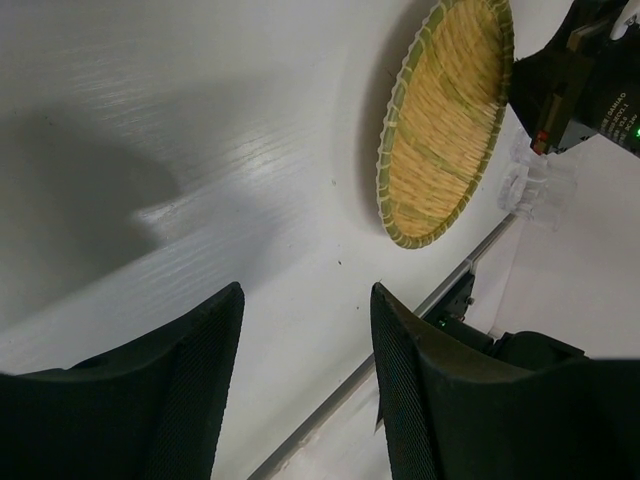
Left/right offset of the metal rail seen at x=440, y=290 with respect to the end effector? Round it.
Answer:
About 14cm right, I think.
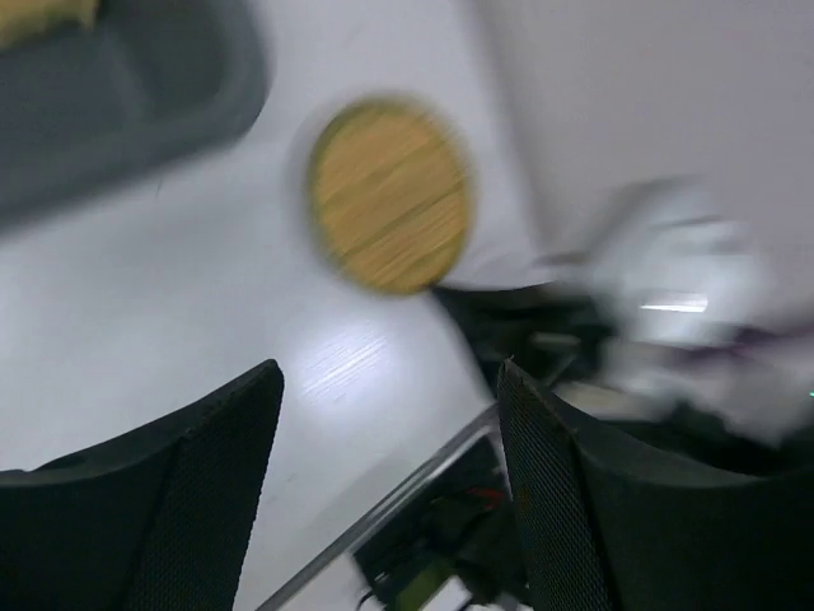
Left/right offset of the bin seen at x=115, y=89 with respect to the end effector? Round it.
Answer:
About 19cm left, I think.
